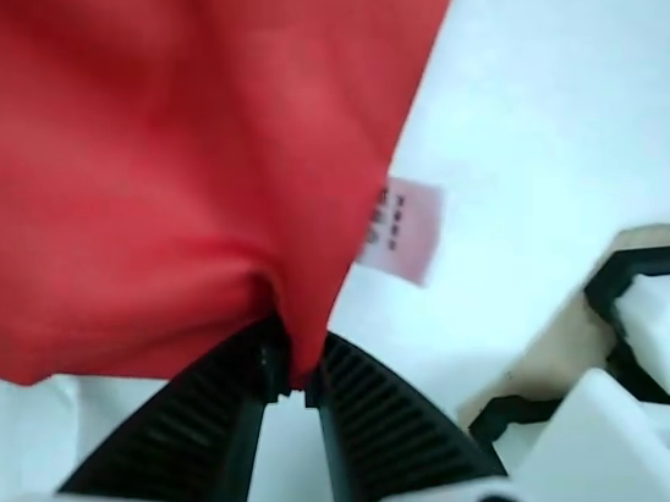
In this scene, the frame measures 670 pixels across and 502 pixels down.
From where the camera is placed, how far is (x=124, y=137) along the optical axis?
0.362ft

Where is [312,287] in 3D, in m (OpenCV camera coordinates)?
(-0.005, 0.008, 0.124)

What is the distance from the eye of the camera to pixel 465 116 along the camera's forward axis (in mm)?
121

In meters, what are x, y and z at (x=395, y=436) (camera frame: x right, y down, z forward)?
(0.010, 0.031, 0.092)

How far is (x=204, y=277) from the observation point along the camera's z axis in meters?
0.121

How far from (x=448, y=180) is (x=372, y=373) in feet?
0.158

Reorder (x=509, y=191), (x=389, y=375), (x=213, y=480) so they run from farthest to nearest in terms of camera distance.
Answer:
(x=509, y=191), (x=389, y=375), (x=213, y=480)

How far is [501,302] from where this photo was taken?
14.4cm

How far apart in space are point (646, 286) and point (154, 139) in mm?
125

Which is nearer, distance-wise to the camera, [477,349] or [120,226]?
[120,226]

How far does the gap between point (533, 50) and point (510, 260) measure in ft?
0.162

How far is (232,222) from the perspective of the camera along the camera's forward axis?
0.121 meters

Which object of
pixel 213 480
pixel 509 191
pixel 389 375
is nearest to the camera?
pixel 213 480

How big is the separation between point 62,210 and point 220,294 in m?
0.037

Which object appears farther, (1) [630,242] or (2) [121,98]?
(1) [630,242]

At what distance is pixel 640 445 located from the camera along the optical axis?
11.5 centimetres

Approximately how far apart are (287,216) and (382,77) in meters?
0.034

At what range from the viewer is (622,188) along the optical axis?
134 mm

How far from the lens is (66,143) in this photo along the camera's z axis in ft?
0.356

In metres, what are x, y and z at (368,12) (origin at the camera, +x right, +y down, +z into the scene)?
(0.006, -0.045, 0.106)

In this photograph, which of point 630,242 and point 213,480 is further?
point 630,242

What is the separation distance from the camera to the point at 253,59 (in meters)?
0.103

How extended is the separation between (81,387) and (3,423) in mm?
23
